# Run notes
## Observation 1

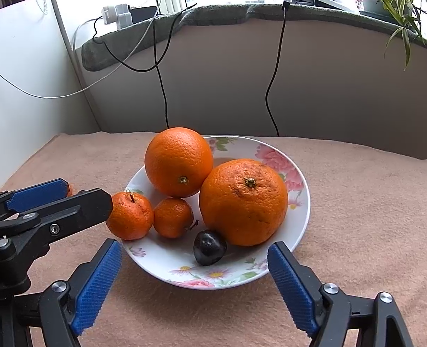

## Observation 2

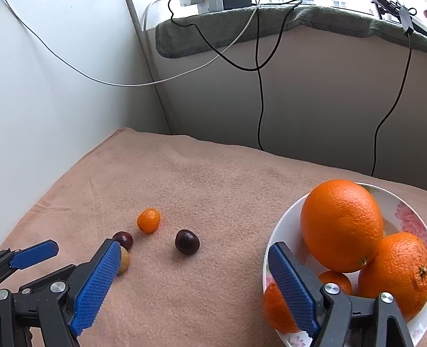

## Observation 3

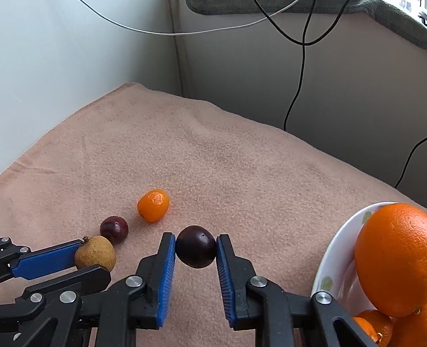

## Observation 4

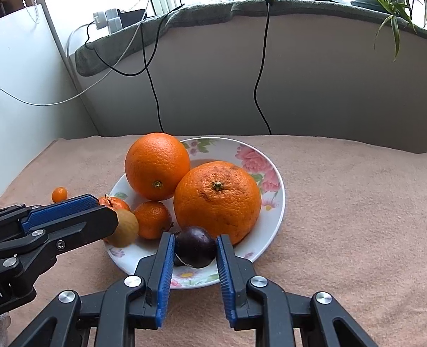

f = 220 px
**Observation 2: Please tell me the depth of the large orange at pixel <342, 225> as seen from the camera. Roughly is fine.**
12 cm

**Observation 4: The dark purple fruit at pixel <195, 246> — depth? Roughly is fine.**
11 cm

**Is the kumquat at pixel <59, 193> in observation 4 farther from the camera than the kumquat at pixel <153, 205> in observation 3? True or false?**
true

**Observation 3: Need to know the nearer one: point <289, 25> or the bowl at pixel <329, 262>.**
the bowl at pixel <329, 262>

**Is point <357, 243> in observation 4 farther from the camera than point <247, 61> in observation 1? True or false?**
false

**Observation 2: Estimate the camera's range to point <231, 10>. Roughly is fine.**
30 cm

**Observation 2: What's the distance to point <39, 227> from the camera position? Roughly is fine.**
25 cm

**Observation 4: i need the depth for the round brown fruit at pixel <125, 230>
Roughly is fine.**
16 cm

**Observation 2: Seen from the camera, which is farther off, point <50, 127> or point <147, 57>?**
point <147, 57>

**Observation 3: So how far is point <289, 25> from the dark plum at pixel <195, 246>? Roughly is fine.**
33 cm

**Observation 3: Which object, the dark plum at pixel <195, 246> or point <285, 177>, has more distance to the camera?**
point <285, 177>

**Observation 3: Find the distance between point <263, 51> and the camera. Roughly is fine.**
32 cm

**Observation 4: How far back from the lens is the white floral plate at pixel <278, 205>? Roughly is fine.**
17 cm

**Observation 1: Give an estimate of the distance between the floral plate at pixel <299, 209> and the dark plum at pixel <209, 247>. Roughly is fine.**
8 cm

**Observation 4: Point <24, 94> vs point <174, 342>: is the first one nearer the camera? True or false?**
false

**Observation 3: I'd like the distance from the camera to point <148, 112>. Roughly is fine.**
28 cm

